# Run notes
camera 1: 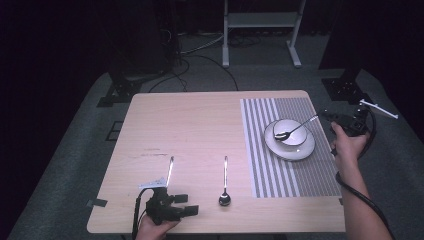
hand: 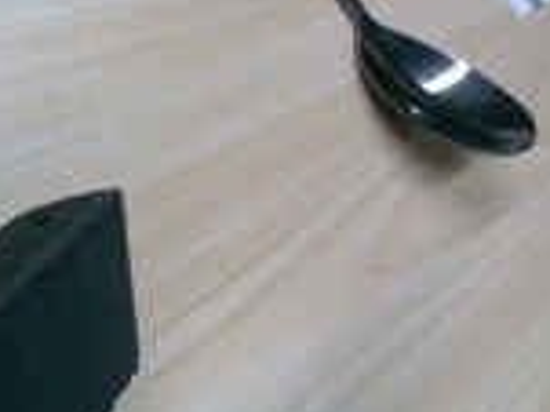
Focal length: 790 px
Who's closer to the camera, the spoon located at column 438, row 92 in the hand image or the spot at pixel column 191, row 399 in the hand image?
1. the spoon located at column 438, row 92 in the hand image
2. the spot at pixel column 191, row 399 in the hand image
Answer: 2.
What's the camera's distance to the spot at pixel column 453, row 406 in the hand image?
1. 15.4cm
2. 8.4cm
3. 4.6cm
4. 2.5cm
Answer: 1.
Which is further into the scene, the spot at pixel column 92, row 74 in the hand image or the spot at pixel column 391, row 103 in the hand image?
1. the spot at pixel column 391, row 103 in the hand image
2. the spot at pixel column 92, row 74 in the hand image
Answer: 1.
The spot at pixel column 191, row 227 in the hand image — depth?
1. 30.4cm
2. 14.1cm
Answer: 2.
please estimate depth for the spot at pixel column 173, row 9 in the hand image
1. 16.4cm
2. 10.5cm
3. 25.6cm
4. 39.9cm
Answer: 1.
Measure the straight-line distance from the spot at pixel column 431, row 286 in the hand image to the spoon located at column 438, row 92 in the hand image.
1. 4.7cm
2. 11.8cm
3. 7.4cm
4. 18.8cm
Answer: 1.
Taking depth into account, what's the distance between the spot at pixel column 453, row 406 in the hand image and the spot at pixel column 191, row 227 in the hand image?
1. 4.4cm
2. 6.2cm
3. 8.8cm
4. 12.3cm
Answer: 2.
